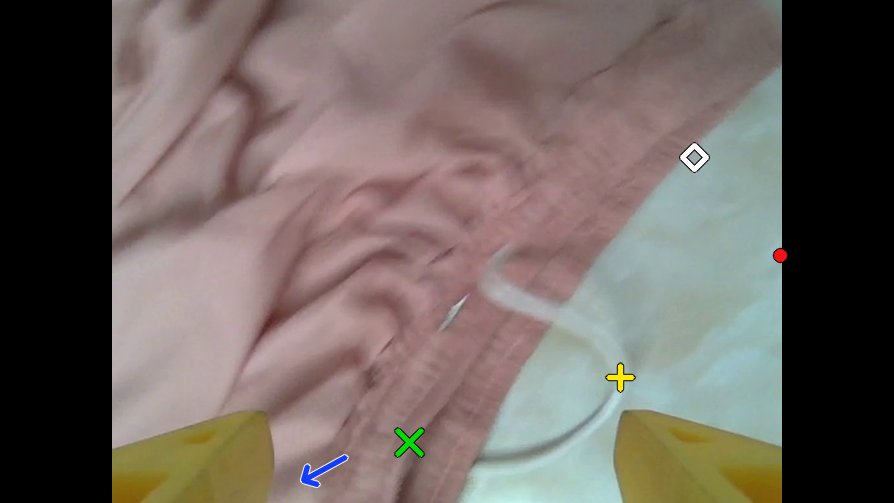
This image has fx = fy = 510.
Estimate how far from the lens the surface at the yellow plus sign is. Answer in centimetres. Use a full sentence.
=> The surface at the yellow plus sign sits 22.8 cm from the camera.
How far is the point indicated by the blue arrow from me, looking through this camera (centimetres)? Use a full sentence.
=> The depth at the point indicated by the blue arrow is 25.1 cm.
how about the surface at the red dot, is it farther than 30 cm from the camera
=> no
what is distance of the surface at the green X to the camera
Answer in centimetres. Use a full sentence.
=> The range from the camera to the surface at the green X is 23.4 cm.
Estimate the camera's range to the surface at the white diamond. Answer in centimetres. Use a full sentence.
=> The surface at the white diamond appears at a camera distance of 21.8 cm.
